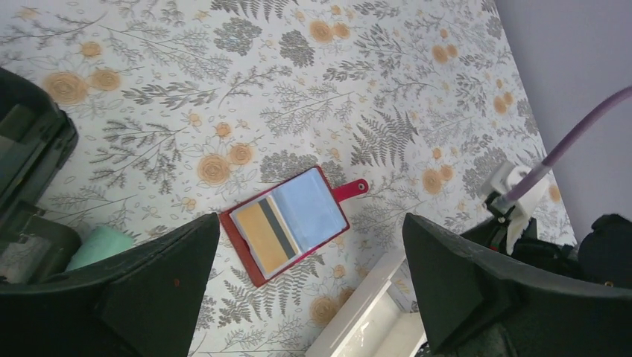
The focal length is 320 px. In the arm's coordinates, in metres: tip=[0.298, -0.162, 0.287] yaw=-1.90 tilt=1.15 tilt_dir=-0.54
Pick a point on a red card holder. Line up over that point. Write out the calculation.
Red card holder: pixel (356, 187)
Spot straight below the gripper: (220, 244)
Error right in the image ≈ 0.178 m
Error up in the image ≈ 0.082 m
Image right, in the arm's axes = (cos(yaw), sin(yaw)) = (cos(-1.90), sin(-1.90)) = (-0.323, -0.946)
Image up, in the arm's axes = (-sin(yaw), cos(yaw)) = (0.946, -0.323)
Move = error right × image right + error up × image up = 0.178 × (-0.323, -0.946) + 0.082 × (0.946, -0.323) = (0.020, -0.195) m
New position = tip + move = (0.298, -0.162) + (0.020, -0.195) = (0.318, -0.357) m
Length of the move = √(0.020² + (-0.195)²) = 0.196 m
Lined up before moving (within 0.02 m)? 0.196 ≥ 0.02, so no
